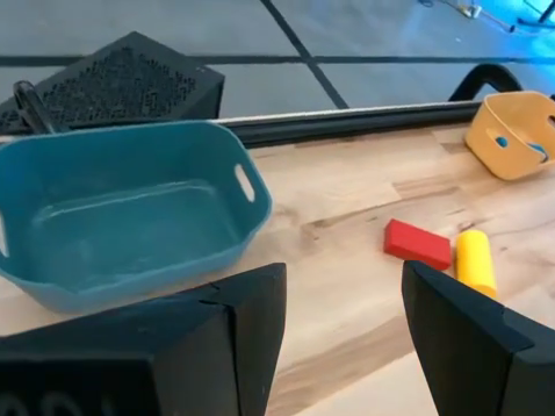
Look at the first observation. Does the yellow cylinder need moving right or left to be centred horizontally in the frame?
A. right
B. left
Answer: B
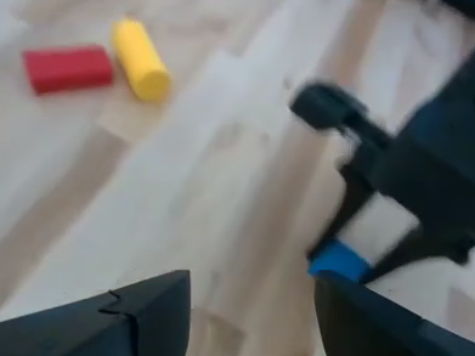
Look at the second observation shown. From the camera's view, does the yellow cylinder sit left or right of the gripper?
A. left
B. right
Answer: A
